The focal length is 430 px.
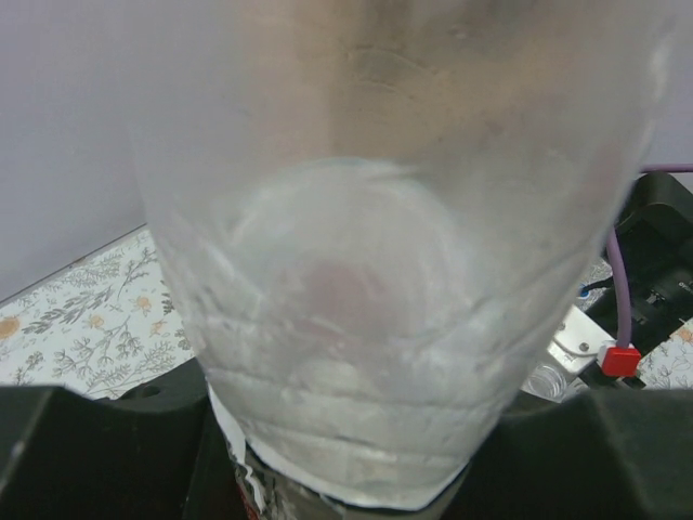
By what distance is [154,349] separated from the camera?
500 millimetres

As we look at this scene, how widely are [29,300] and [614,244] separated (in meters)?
0.635

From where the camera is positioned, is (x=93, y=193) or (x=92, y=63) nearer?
(x=92, y=63)

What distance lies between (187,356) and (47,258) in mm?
253

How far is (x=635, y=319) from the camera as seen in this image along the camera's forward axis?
13.00 inches

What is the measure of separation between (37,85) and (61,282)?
9.65 inches

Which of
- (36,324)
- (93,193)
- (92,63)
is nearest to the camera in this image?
(92,63)

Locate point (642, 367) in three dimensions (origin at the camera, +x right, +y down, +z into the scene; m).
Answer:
(0.364, 0.124, 0.502)

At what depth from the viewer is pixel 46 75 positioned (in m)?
0.436

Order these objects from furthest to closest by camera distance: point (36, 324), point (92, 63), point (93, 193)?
point (93, 193) → point (36, 324) → point (92, 63)

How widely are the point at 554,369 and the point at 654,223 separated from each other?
0.128m

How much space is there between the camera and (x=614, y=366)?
268 mm

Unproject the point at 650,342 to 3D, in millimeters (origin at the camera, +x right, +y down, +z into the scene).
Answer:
(247, 62, 331)

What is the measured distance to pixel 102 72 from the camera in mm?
470

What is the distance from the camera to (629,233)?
313 millimetres

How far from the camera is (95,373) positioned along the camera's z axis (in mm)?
481

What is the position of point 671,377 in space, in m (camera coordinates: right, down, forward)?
(0.394, 0.134, 0.495)

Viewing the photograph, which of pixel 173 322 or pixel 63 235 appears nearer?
pixel 173 322

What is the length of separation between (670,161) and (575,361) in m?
0.559

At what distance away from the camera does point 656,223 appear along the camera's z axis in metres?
0.301

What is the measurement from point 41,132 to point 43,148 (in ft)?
0.064

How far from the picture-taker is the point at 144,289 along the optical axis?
0.548 metres

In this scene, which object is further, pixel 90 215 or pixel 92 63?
pixel 90 215
